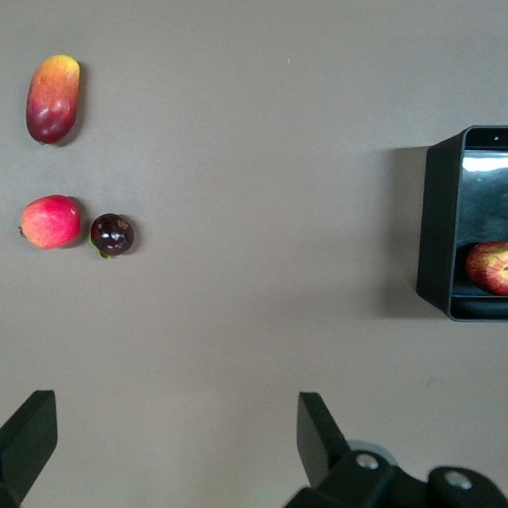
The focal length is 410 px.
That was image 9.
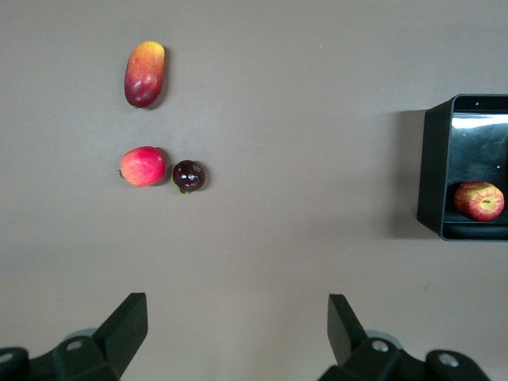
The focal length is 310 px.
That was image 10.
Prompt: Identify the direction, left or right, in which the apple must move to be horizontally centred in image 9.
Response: left

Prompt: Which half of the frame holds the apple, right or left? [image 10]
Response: right

